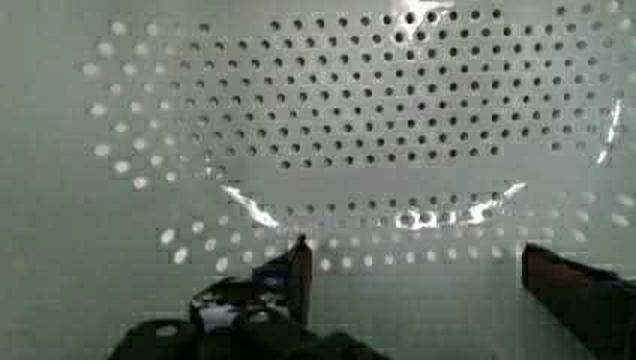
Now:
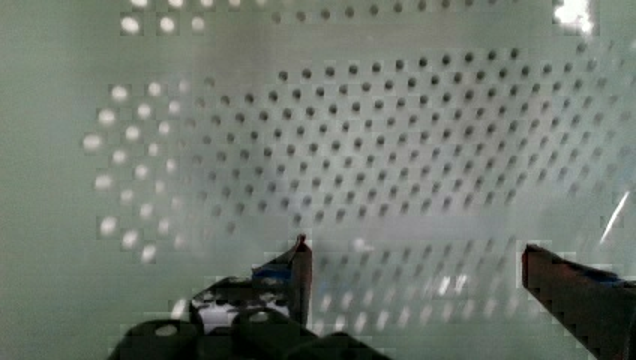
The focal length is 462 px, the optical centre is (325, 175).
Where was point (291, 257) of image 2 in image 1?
on the gripper
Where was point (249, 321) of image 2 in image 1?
on the gripper
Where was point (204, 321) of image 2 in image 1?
on the gripper
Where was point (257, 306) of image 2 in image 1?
on the gripper
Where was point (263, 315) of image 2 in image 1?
on the gripper
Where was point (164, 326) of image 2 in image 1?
on the gripper
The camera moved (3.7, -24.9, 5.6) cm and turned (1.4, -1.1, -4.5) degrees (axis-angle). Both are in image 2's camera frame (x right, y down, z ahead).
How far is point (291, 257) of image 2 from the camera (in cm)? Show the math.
Match in image 1: it moves with the camera, so can't triangulate
Depth by eye: about 14.2 cm
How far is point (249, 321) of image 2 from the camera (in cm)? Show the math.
Match in image 1: it moves with the camera, so can't triangulate
Depth by eye: about 10.1 cm
